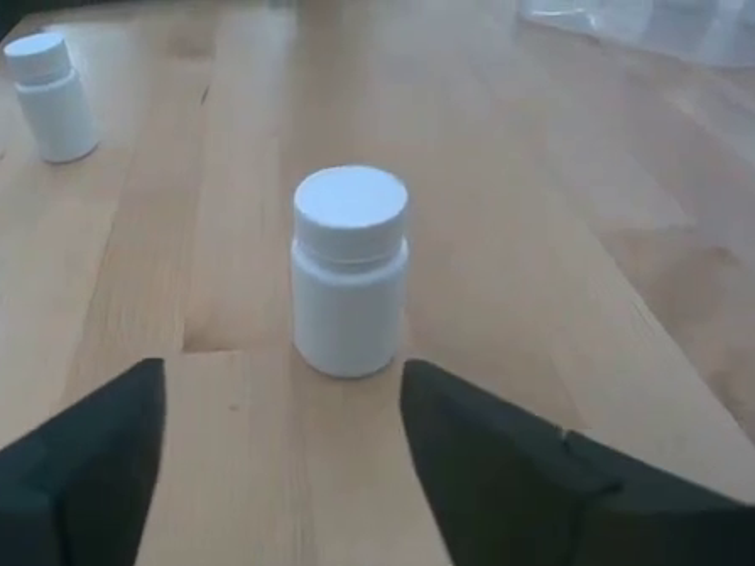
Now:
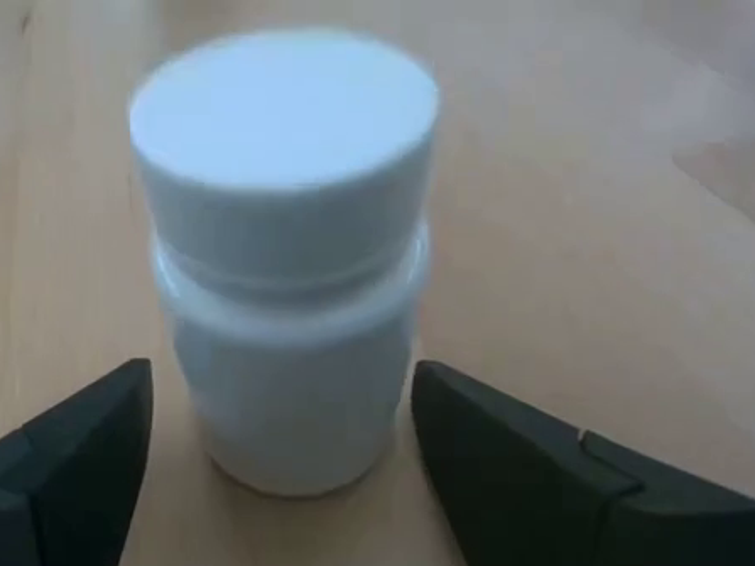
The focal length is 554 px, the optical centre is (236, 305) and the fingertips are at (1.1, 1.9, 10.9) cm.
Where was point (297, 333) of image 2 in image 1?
[346, 281]
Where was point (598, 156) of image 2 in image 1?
[549, 225]
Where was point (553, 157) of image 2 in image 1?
[520, 222]
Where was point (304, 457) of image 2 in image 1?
[339, 351]
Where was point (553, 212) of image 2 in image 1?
[507, 254]
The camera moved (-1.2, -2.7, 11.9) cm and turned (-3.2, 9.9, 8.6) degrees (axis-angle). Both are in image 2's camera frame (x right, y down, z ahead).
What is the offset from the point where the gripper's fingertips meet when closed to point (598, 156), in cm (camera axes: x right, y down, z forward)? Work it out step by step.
Match in image 1: (549, 225)
Lens distortion: small
With the camera's turn undone = (549, 225) rotated by (3.2, -9.9, -8.6) degrees = (420, 164)
Parallax in x = 420 − 598 = -178 px
Pixels from centre = 420 − 236 = 184 px
Depth = (focal length × move right − pixels from centre × move ahead) / parallax = (554 × (-1.2) − 184 × 11.9) / (-178) = (-664.8 − 2189.6) / (-178) = -2854.4 / (-178) = 16.0 cm
Right of the camera = (x − centre x) × depth / focal length = (598 − 236) × 16.0 / 554 = 10.5 cm
Down from the camera = (y − centre y) × depth / focal length = (156 − 305) × 16.0 / 554 = -4.3 cm
From the fingertips = (right, down, depth) − fingertips = (10.5, -4.3, 16.0) − (1.1, 1.9, 10.9) = (9.4, -6.2, 5.1) cm
Between the fingers? no
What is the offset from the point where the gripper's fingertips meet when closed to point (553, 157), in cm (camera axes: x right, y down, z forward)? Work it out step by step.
Match in image 1: (520, 222)
Lens distortion: small
With the camera's turn undone = (520, 222) rotated by (3.2, -9.9, -8.6) degrees = (394, 164)
Parallax in x = 394 − 553 = -159 px
Pixels from centre = 394 − 236 = 158 px
Depth = (focal length × move right − pixels from centre × move ahead) / parallax = (554 × (-1.2) − 158 × 11.9) / (-159) = (-664.8 − 1880.2) / (-159) = -2545 / (-159) = 16.0 cm
Right of the camera = (x − centre x) × depth / focal length = (553 − 236) × 16.0 / 554 = 9.2 cm
Down from the camera = (y − centre y) × depth / focal length = (157 − 305) × 16.0 / 554 = -4.3 cm
From the fingertips = (right, down, depth) − fingertips = (9.2, -4.3, 16.0) − (1.1, 1.9, 10.9) = (8.1, -6.2, 5.1) cm
Between the fingers? no
